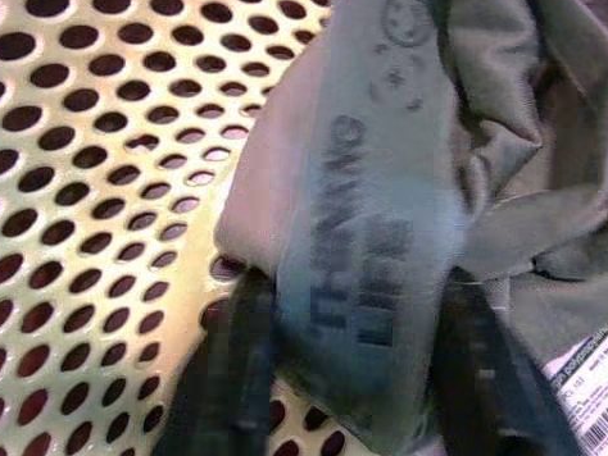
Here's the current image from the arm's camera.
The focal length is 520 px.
need distance point <339, 122> to the grey garment at <413, 197>
I need it in cm. Digits only.
1.9
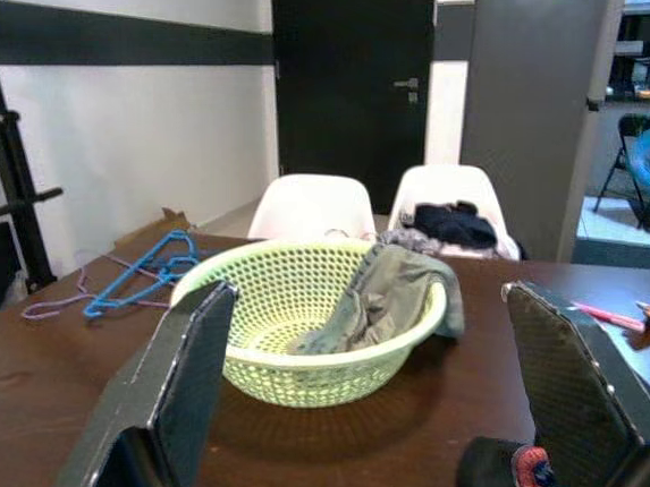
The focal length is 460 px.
need distance point <262, 390> to the grey cloth at <373, 296>
I need it in cm. Digits only.
19.0
